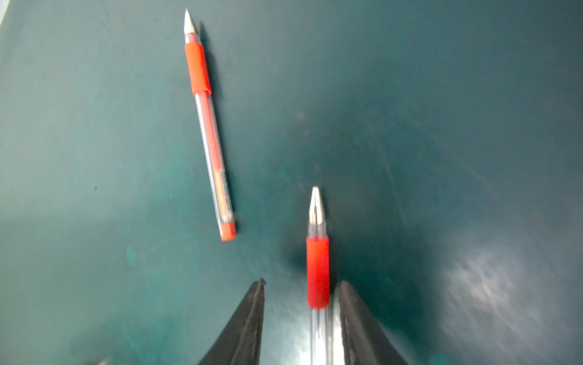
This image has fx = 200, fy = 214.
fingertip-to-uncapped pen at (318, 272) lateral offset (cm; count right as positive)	0.9
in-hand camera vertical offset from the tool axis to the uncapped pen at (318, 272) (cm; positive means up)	0.7
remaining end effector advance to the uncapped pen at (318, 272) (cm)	0.7
